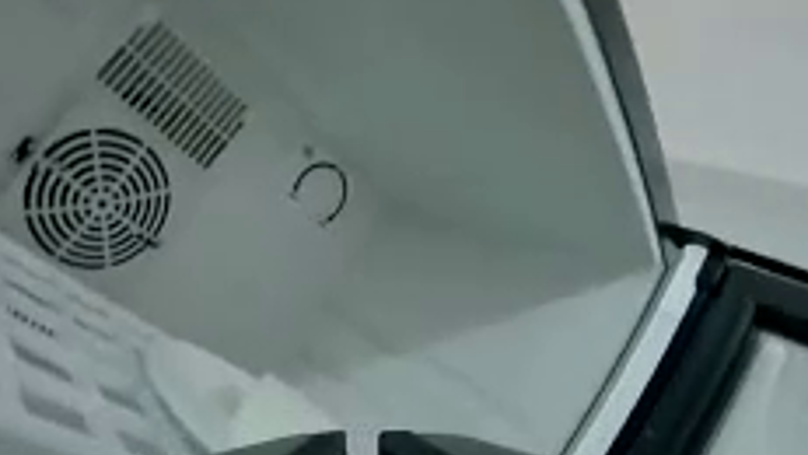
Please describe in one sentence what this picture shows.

The picture shows a tilted view into a pale, box-like compartment, possibly a refrigerator or freezer, with vents on its back wall, a white slotted part at the lower left and a dark-edged door at the right.

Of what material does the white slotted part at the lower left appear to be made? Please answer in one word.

Plastic

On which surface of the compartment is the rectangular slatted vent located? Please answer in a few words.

On the back wall

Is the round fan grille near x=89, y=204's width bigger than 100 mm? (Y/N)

N.

